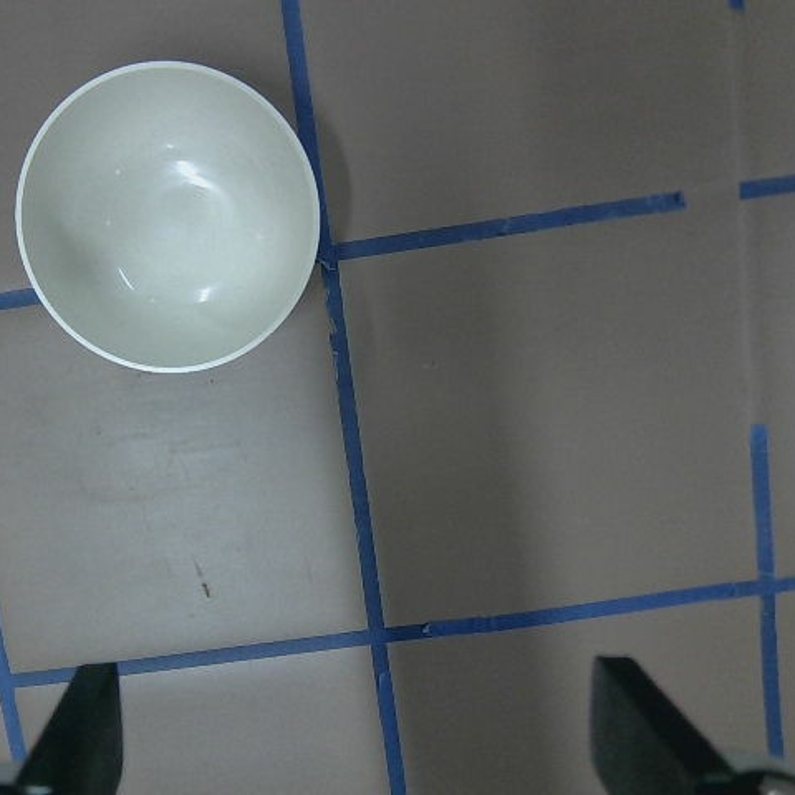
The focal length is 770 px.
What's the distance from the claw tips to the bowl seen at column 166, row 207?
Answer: Distance from the claw tips to the bowl seen at column 166, row 207 is estimated at 34.4 cm.
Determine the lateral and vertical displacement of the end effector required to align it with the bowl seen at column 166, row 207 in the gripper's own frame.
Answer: In the tool frame, pointing the fingers straight at the bowl seen at column 166, row 207 calls for a shift of 8.7 cm to the left and 13.6 cm up.
